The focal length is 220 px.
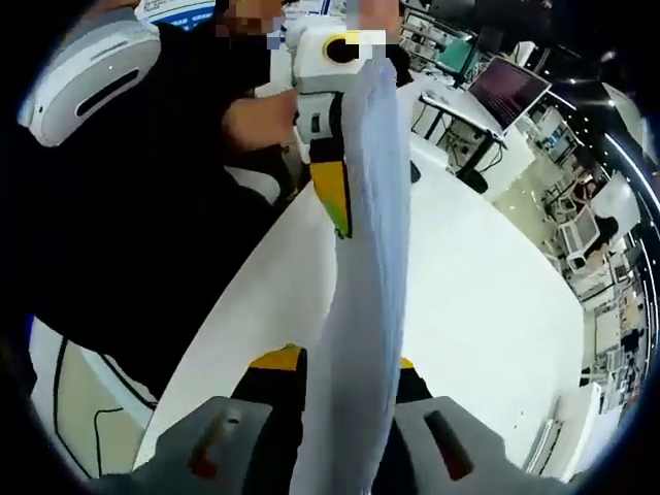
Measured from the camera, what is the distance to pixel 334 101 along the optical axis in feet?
0.478

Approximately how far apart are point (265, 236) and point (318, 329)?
0.141 m

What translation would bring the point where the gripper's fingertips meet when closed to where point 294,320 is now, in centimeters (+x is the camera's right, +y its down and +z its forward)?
(-5.4, 2.7, 11.7)

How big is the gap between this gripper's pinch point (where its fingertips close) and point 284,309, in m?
0.138

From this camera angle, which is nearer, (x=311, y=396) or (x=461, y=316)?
(x=311, y=396)

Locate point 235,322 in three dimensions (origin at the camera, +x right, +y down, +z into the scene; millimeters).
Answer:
(-111, 84, 228)

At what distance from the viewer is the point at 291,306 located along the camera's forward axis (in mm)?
251

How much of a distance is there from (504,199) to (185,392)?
312.9cm

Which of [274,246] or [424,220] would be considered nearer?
[274,246]

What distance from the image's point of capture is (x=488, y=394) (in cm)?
23.2

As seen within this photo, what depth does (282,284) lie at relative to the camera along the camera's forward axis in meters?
0.262

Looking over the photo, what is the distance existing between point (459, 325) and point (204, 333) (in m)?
0.357

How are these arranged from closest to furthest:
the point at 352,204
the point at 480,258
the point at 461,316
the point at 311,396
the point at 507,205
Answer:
the point at 352,204 < the point at 311,396 < the point at 461,316 < the point at 480,258 < the point at 507,205

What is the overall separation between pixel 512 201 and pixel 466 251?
2849 mm

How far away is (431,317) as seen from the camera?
28.0 centimetres

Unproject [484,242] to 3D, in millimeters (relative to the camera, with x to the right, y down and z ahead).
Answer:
(325, -16, 376)

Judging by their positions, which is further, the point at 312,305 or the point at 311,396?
the point at 312,305

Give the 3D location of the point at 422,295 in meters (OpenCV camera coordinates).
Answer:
(0.134, 0.066, 0.292)

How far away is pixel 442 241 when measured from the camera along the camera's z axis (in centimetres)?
34.8

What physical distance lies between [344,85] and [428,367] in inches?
13.17

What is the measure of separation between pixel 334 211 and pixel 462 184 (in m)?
0.485

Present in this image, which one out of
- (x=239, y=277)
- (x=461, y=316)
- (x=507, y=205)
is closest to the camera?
(x=239, y=277)

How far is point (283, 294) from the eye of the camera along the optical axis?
25.6cm

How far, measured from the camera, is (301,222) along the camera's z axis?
1.010 feet

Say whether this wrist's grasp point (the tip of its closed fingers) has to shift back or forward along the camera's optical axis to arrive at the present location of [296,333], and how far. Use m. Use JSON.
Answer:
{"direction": "forward", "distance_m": 0.110}

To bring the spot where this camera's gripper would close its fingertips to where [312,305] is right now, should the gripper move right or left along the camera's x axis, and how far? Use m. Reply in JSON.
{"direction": "left", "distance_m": 0.033}

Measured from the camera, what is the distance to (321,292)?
0.267m
